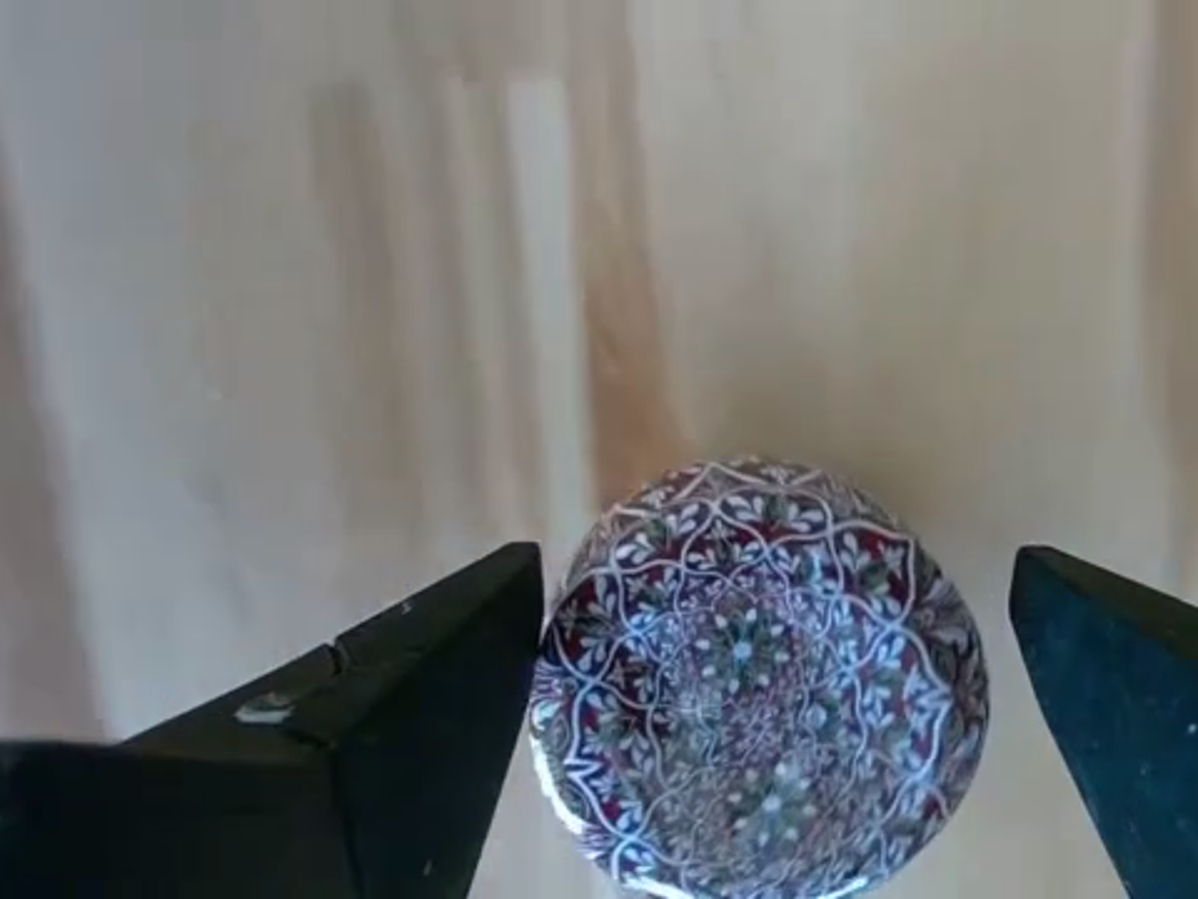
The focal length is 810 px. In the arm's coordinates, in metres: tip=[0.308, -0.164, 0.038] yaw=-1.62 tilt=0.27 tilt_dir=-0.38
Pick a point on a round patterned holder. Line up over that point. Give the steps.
Round patterned holder: at (764, 673)
Going straight down, the gripper lands at: (782, 597)
Error right in the picture ~ -0.004 m
Error up in the picture ~ -0.006 m
Picture right, in the arm's axes = (cos(yaw), sin(yaw)) = (cos(-1.62), sin(-1.62)) = (-0.049, -0.999)
Picture up, in the arm's axes = (-sin(yaw), cos(yaw)) = (0.999, -0.049)
Move = error right * picture right + error up * picture up = -0.004 * (-0.049, -0.999) + (-0.006) * (0.999, -0.049) = (-0.006, 0.004) m
Goal = tip + move = (0.308, -0.164) + (-0.006, 0.004) = (0.302, -0.160) m
Distance to move = sqrt((-0.006)**2 + 0.004**2) = 0.007 m
Already lined up (within 0.02 m)? 0.007 < 0.02, so yes
